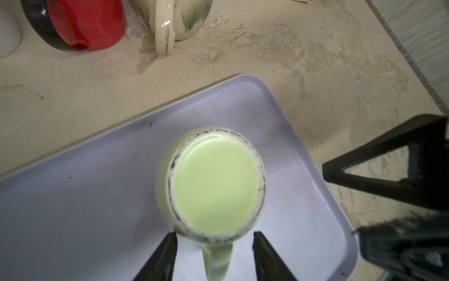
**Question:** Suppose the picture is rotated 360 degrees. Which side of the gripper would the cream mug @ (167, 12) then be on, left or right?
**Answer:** Left.

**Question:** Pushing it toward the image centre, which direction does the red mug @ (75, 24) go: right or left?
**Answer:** Right.

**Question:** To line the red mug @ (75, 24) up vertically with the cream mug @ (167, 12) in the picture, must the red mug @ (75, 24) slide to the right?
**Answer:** Yes.

